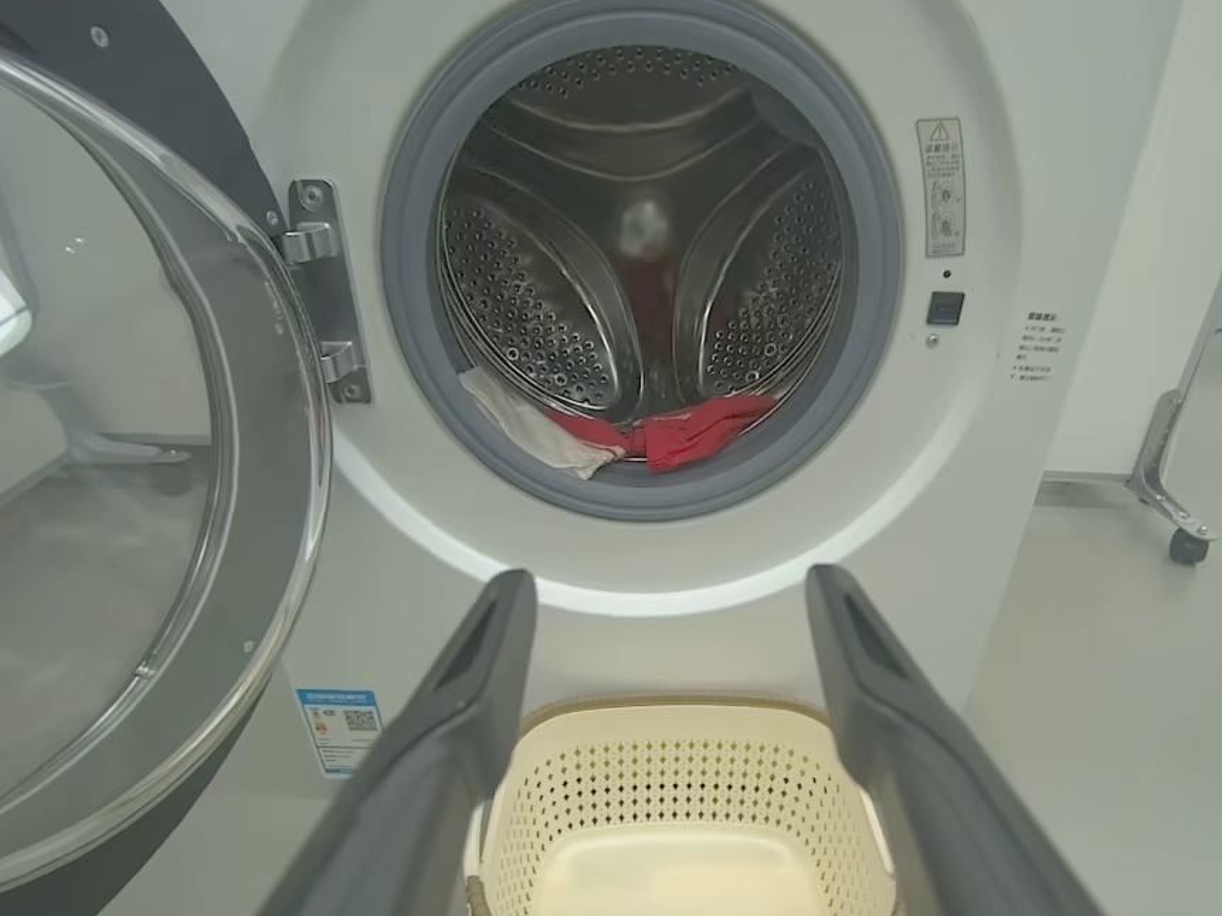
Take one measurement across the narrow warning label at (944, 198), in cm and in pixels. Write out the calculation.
True size ≈ 7.5 cm
Endpoints: (939, 120), (948, 255)
Size in pixels = √((948 - 939)² + (255 - 120)²) = 135 px
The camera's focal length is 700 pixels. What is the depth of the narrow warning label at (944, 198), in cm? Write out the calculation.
Distance = focal length × true size / size in pixels = 700 × 7.5 / 135 = 38.9 cm
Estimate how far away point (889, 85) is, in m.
0.37
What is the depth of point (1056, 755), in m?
0.67
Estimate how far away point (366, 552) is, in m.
0.50
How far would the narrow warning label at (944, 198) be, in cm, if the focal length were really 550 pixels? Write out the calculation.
Distance = focal length × true size / size in pixels = 550 × 7.5 / 135 = 30.6 cm
